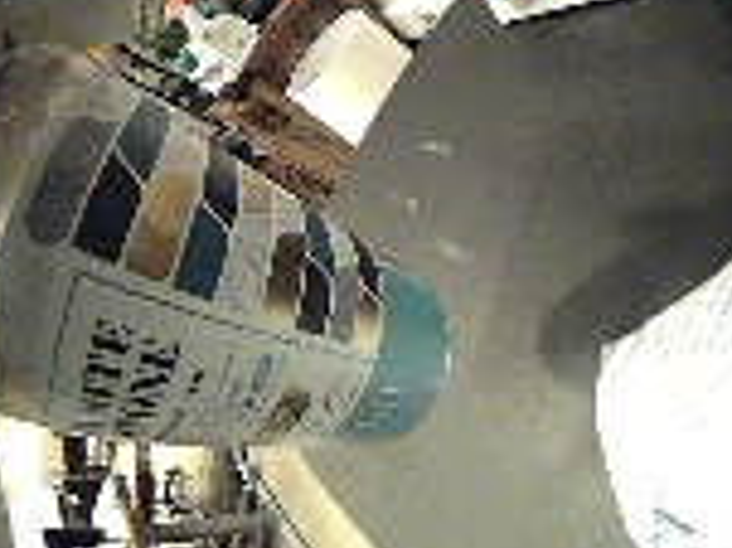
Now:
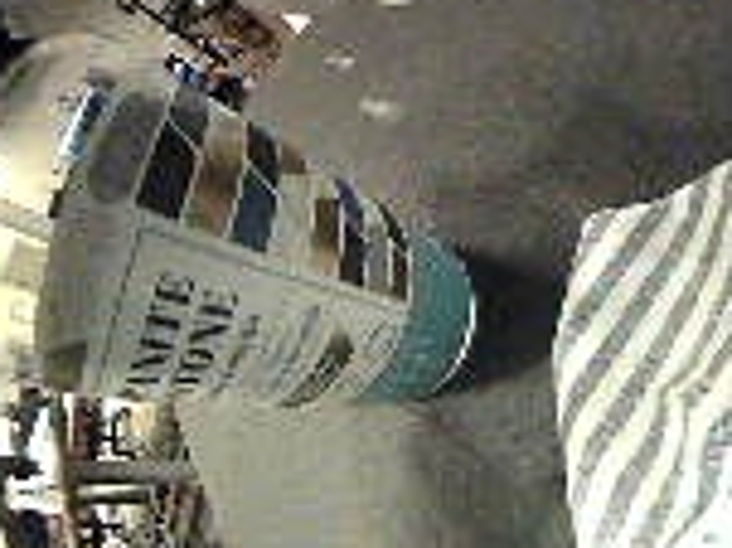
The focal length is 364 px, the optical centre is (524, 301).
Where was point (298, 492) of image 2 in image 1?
[446, 508]
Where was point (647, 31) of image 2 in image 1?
[629, 197]
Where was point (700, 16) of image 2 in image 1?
[663, 180]
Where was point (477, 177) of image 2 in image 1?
[537, 310]
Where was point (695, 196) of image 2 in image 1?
[657, 329]
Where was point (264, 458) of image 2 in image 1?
[414, 491]
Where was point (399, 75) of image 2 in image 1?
[464, 225]
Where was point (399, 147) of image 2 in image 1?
[480, 286]
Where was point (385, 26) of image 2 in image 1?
[437, 173]
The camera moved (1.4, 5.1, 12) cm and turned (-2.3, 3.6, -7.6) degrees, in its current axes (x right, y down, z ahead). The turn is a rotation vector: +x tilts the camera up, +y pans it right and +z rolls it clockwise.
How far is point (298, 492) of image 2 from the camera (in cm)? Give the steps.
Same point in image 1: (446, 508)
Lens distortion: too large to triangulate
Depth by eye ≈ 15.5 cm
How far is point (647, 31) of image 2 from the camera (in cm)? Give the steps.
Same point in image 1: (629, 197)
Lens distortion: too large to triangulate
Depth by eye ≈ 14.4 cm
